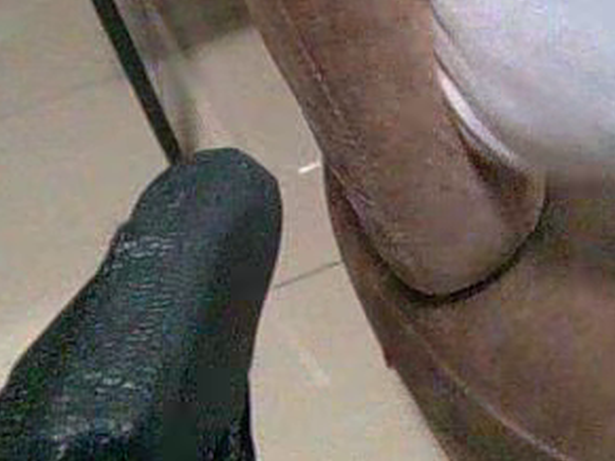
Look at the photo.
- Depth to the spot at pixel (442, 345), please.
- about 59.8 cm
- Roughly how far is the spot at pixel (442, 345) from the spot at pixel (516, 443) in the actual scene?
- about 8.0 cm
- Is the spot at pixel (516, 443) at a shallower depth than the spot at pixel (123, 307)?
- no
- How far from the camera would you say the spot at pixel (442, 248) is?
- about 52.4 cm
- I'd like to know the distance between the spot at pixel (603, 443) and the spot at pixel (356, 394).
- about 47.7 cm
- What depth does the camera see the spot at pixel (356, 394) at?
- about 98.2 cm
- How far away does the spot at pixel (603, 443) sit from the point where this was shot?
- about 52.4 cm
